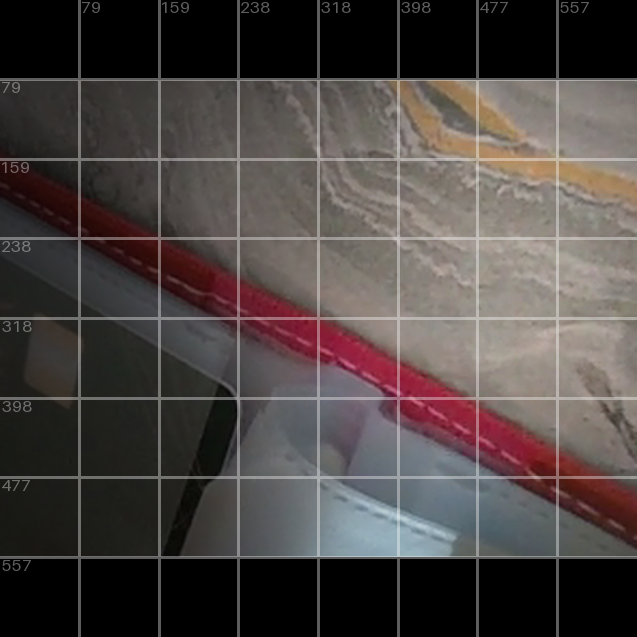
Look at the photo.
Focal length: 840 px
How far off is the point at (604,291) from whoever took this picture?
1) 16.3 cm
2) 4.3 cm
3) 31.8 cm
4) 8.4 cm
4
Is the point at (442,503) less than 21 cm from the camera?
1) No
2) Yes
2
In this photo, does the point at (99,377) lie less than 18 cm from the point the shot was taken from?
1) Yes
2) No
1
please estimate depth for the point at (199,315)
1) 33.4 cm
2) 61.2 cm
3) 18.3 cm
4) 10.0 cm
4
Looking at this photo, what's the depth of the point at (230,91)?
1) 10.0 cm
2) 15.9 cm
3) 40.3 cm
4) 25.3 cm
1
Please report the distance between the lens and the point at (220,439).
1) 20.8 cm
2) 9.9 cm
2
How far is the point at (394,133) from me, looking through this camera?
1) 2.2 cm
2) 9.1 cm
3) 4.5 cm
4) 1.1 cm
2
